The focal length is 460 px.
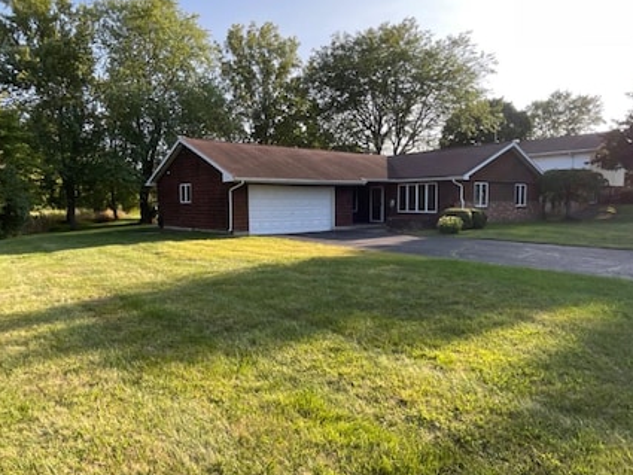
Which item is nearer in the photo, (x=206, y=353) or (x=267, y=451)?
(x=267, y=451)

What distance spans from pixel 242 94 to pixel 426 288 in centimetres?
3383

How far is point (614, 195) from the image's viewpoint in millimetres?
32434

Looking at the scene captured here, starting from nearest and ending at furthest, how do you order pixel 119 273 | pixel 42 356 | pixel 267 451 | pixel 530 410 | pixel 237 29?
pixel 267 451
pixel 530 410
pixel 42 356
pixel 119 273
pixel 237 29

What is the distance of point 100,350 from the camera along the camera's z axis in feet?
13.7

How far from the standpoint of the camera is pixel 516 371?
3915 millimetres

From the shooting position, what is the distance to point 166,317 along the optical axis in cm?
528

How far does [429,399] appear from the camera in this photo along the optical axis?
335 centimetres

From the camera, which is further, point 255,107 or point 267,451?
point 255,107

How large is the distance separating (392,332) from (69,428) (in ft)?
10.1

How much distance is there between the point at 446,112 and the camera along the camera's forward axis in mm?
38960

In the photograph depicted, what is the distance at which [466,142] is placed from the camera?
44432 millimetres

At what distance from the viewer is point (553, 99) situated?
6064 centimetres

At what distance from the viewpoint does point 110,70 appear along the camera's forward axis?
28092 millimetres

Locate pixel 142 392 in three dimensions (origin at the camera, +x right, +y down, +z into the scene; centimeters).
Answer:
(-130, 115, 336)

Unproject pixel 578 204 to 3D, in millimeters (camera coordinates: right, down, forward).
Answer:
(14458, -1821, 26869)

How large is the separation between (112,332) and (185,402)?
76.6 inches

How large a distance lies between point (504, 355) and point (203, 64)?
104 ft

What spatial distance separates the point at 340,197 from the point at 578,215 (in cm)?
1359

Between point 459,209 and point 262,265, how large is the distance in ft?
43.2

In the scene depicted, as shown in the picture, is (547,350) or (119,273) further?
(119,273)

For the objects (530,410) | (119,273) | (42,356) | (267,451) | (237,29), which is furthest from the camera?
(237,29)

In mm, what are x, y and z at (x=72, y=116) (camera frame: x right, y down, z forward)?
(-14704, -7248, 26889)
